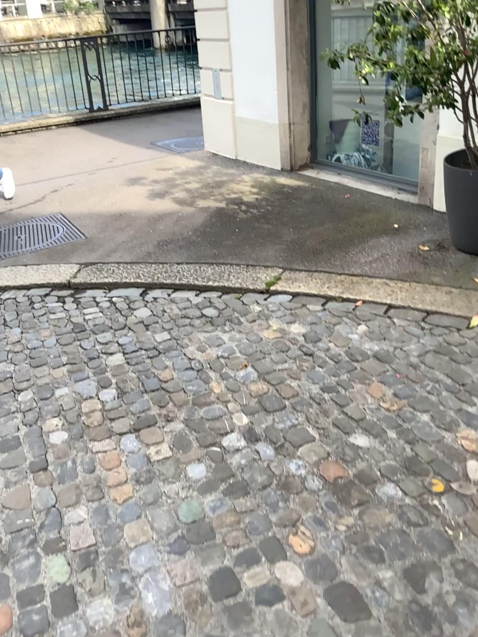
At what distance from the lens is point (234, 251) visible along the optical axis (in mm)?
4470

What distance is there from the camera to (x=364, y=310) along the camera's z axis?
11.6 ft

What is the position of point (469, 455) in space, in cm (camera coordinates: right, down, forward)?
(81, 48, 232)

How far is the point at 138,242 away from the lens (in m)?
4.86

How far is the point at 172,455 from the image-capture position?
254cm

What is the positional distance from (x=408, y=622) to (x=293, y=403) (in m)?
1.13

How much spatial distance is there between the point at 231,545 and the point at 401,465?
67 cm

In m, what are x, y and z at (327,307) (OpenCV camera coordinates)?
(0.49, -0.06, 3.61)

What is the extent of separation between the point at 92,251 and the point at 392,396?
2774 millimetres

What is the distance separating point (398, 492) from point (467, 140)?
220 centimetres

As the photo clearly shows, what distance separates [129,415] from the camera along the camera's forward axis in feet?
9.28

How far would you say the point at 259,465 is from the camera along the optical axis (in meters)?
2.42

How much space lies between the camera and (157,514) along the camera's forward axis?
2.24m

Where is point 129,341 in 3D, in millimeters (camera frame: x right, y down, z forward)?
(-577, 119, 3498)

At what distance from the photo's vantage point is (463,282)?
3.63 meters

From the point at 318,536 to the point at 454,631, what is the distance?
1.58 ft

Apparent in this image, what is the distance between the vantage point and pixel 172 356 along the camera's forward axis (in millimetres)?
3286
